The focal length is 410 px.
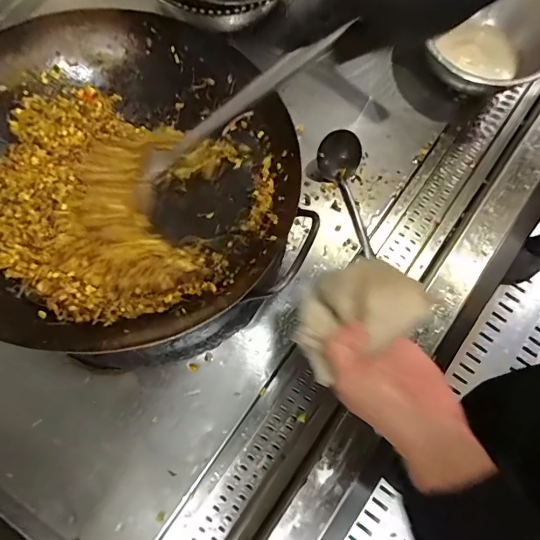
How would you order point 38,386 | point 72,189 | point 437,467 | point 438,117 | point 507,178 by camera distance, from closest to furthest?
point 437,467 < point 72,189 < point 38,386 < point 507,178 < point 438,117

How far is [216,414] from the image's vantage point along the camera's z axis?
20.64 inches

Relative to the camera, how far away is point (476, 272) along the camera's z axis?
0.55 meters

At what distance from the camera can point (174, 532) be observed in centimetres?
48.4

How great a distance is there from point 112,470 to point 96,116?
1.448 ft

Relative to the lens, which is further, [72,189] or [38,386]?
[38,386]

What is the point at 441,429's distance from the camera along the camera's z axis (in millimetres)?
294

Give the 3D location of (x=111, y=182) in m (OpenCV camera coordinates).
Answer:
(-0.178, -0.097, 0.462)

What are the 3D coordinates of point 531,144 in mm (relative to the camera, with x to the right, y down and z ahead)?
(380, -180, 617)

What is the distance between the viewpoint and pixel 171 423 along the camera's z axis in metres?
0.52

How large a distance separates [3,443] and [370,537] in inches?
22.11

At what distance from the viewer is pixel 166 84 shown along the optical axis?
532mm

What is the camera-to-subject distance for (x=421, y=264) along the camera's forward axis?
624mm

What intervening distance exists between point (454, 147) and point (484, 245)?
0.19m

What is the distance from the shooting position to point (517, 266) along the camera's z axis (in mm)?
1334

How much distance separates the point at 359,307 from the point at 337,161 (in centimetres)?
33.1

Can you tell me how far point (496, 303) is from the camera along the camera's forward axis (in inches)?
52.49

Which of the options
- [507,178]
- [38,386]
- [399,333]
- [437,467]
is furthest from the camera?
[507,178]

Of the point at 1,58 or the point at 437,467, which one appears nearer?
the point at 437,467

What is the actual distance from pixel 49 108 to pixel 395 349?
48.1cm

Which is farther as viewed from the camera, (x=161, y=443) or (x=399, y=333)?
(x=161, y=443)

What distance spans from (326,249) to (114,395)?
35.5cm

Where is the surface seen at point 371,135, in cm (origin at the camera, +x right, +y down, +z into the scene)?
(15.5, -20.3, 64.6)
